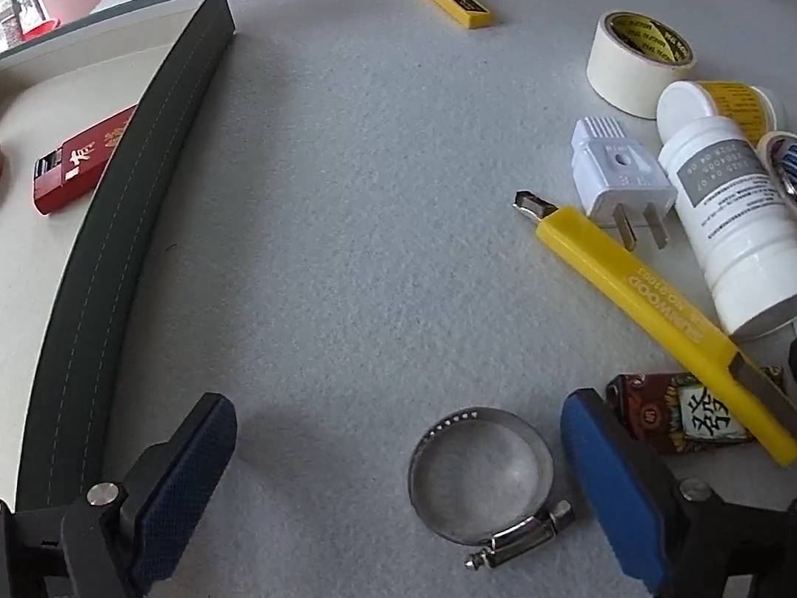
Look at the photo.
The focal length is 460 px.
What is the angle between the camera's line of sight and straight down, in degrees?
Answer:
27
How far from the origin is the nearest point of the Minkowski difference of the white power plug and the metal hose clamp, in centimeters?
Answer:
7
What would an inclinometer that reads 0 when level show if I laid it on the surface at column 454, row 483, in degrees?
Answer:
1
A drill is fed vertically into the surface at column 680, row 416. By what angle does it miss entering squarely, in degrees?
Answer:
1
